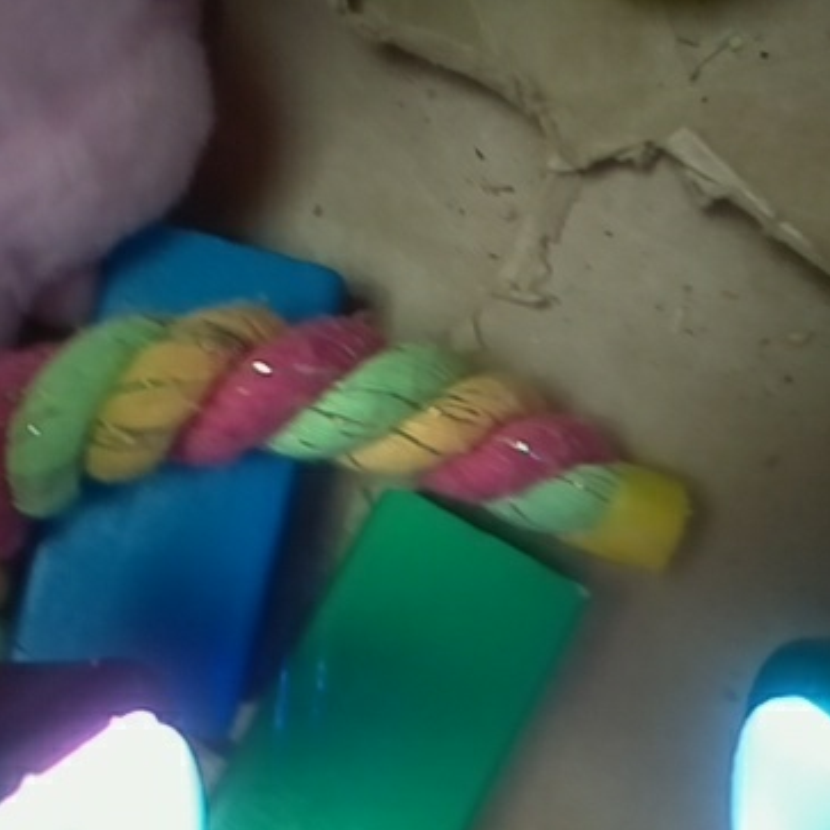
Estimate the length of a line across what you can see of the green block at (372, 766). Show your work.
Real size ≈ 3.1 cm
Opposite edges: (266, 707), (472, 821)
Size in pixels = √((472 - 266)² + (821 - 707)²) = 235 px
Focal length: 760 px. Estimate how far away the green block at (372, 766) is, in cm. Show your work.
Distance = focal length × real size / size in pixels = 760 × 3.1 / 235 = 10.0 cm
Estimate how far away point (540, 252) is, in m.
0.121
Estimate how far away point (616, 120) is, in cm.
11.5
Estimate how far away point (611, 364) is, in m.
0.121
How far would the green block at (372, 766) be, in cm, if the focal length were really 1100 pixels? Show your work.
Distance = focal length × real size / size in pixels = 1100 × 3.1 / 235 = 14.5 cm
